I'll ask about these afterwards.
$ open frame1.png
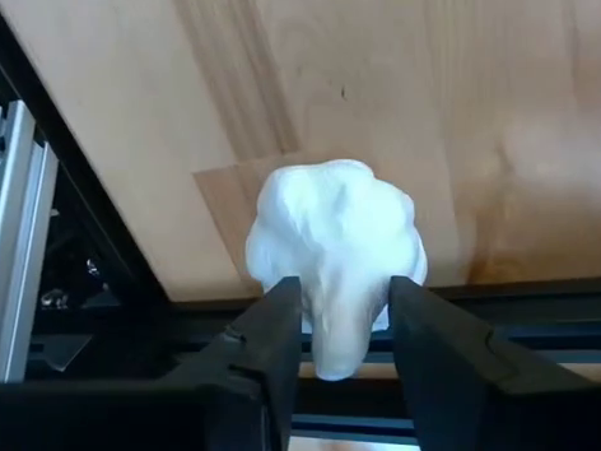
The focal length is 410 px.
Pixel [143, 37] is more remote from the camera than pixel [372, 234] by 2.5 cm.
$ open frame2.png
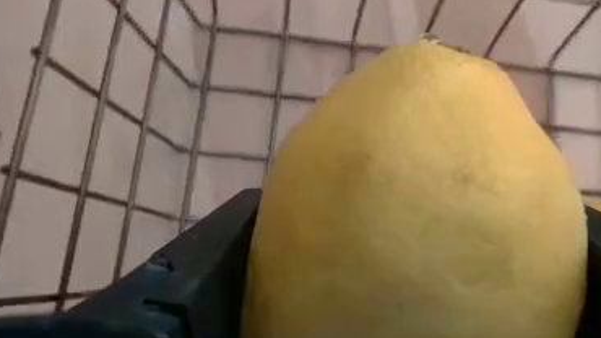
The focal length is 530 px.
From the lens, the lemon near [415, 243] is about 6.6 cm away.
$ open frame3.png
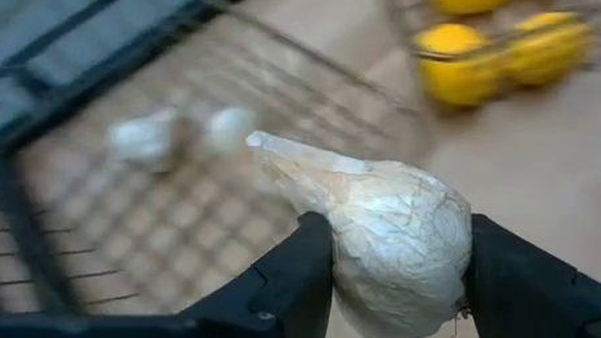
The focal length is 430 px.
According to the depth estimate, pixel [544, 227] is 28.9 cm from the camera.
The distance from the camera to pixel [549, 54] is 29.8 cm.
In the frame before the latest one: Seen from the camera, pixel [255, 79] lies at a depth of 20.4 cm.
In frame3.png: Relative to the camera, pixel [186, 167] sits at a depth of 37.4 cm.
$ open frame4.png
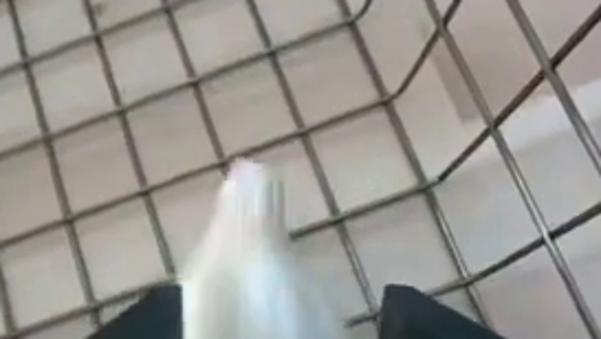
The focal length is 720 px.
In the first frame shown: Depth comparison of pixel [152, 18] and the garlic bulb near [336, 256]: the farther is pixel [152, 18].
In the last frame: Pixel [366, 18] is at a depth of 24.5 cm.
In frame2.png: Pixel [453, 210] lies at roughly 6.7 cm from the camera.
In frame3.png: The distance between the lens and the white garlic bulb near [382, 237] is 9.2 cm.
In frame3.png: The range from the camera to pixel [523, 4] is 35.2 cm.
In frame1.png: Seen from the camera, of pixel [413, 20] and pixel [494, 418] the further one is pixel [413, 20].
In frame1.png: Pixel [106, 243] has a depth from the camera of 18.0 cm.
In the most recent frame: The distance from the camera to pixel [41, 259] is 22.3 cm.
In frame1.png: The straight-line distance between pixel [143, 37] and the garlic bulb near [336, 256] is 9.2 cm.
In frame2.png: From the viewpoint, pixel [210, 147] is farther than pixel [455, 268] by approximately 13.2 cm.
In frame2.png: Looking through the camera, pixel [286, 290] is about 7.3 cm away.
